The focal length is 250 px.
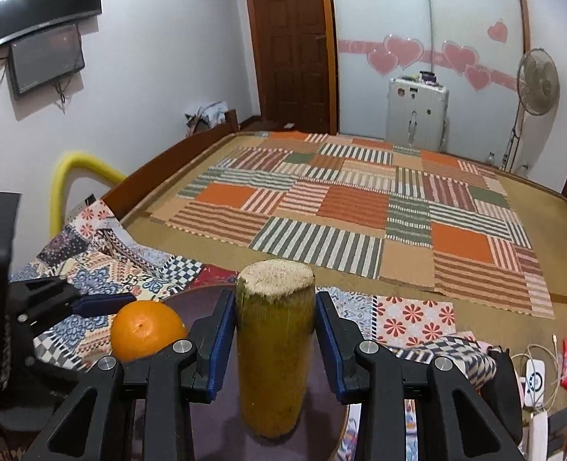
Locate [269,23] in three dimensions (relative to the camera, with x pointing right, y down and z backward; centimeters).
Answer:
(-11.6, -207.4, -192.6)

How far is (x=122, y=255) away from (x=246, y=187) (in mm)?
431

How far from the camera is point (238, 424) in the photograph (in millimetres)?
138

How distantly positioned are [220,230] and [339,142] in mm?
700

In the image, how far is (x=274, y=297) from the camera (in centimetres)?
9.3

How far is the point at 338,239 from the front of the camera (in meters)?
0.576

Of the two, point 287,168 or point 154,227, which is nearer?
point 154,227

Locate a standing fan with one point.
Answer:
[537,84]

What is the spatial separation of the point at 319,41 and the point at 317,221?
2191 millimetres

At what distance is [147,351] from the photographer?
14.2 centimetres

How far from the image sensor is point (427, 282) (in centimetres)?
45.4

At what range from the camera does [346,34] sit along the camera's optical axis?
1384mm

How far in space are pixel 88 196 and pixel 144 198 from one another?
0.645m

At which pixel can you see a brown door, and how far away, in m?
(292, 47), 2.034 m

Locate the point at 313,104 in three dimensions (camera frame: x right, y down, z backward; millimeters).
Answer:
(318, -1276, -2358)

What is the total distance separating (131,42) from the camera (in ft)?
3.344

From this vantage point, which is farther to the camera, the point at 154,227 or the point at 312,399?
the point at 154,227

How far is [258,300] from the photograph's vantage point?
0.094 metres

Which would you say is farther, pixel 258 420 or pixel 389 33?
pixel 389 33
